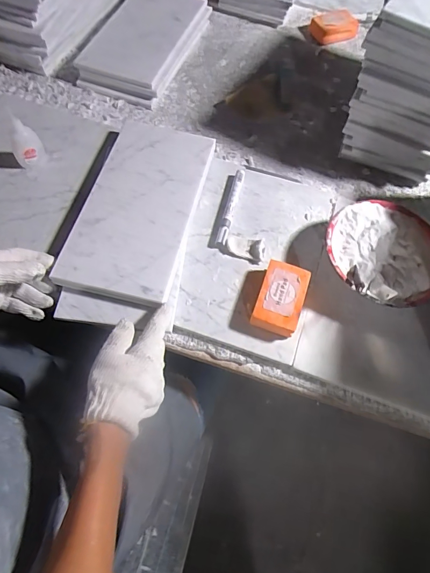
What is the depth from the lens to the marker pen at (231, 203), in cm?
56.9
